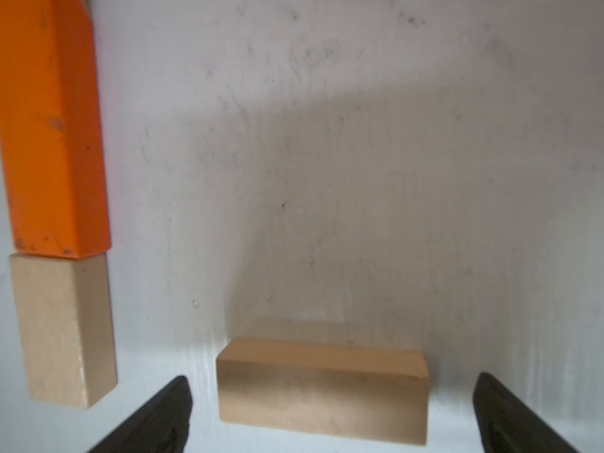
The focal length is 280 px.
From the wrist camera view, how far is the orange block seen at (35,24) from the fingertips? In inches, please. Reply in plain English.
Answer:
The fingertips are 6.0 in from the orange block seen at (35,24).
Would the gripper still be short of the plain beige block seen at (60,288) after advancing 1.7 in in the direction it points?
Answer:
nope
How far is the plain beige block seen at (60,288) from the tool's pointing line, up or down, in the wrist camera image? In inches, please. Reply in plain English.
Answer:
Shift 0.9 in up to line up.
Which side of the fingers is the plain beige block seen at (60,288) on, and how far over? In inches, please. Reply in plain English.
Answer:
My estimate is 4.0 in to the left.
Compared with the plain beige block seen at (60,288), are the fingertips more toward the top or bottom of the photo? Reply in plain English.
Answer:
The fingertips are closer to the bottom edge than the plain beige block seen at (60,288).
